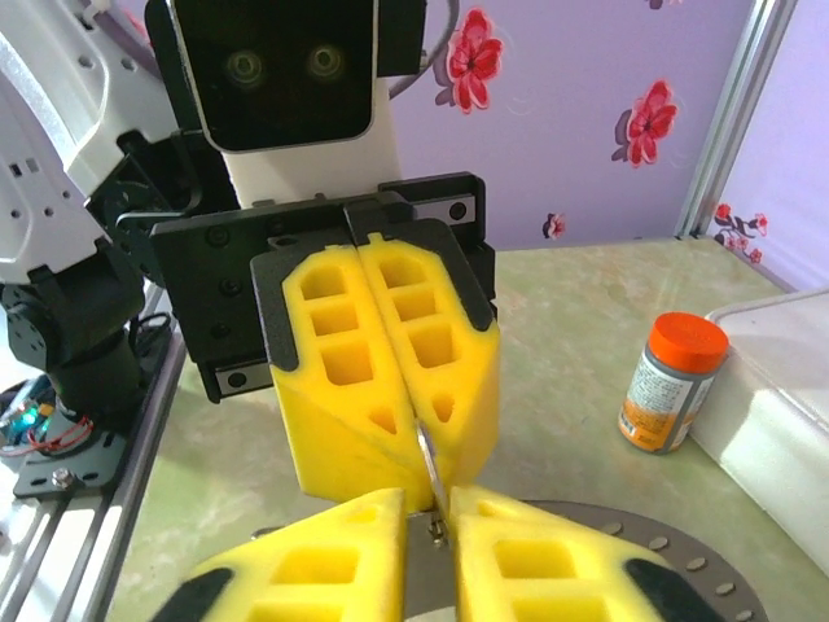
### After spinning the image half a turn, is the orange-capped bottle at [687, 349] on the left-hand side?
yes

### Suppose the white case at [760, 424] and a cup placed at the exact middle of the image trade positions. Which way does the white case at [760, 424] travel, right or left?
left

